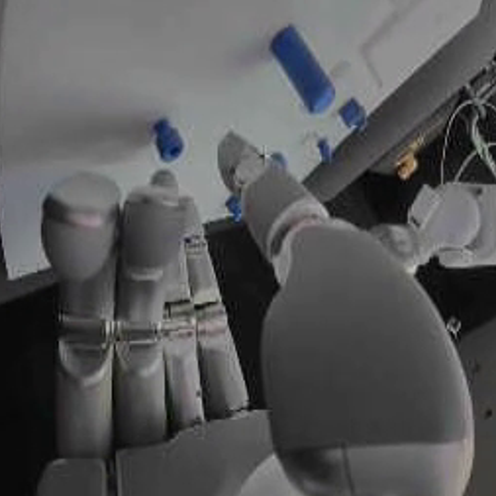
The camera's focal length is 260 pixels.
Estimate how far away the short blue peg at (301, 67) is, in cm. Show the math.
Physical size: about 4.1 cm
Endpoints: (279, 32), (327, 109)
Size in pixels = sqrt((327 - 279)^2 + (109 - 32)^2) = 91 px
Distance = focal length * physical size / size in pixels = 260 * 4.1 / 91 = 11.7 cm
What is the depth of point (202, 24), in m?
0.098
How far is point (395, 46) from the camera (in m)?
0.192
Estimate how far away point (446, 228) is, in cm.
32.4
